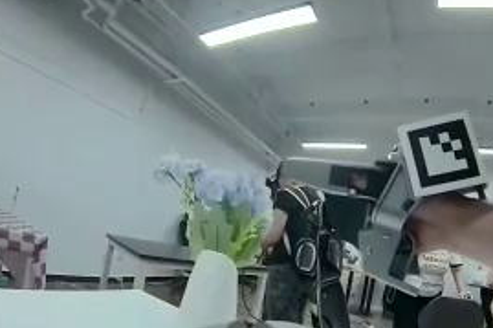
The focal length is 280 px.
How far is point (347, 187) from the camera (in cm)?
24.6
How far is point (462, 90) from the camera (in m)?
3.45
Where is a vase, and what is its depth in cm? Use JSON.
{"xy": [208, 283], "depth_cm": 31.5}
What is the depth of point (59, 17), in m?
2.30
